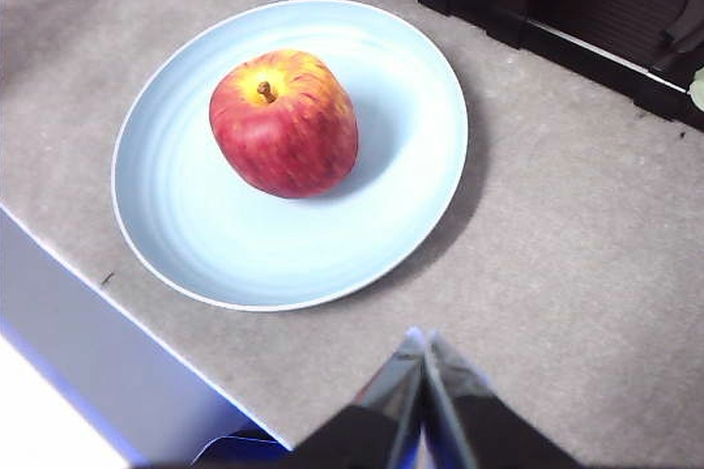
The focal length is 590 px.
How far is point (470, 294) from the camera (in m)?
0.306
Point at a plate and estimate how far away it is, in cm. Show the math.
Location: (389, 187)
Opposite edges: (124, 238), (454, 73)
Apparent span = √((454 − 124)² + (238 − 73)²) = 369 px
Real span ≈ 19.8 cm
Depth = focal length × real span ÷ apparent span = 590 × 19.8 ÷ 369 = 31.7 cm
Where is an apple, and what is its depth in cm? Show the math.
Location: (285, 122)
Opposite edges: (252, 59), (319, 193)
Apparent span = √((319 − 252)² + (193 − 59)²) = 150 px
Real span ≈ 7.2 cm
Depth = focal length × real span ÷ apparent span = 590 × 7.2 ÷ 150 = 28.3 cm
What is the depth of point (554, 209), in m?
0.321
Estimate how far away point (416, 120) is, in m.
0.345
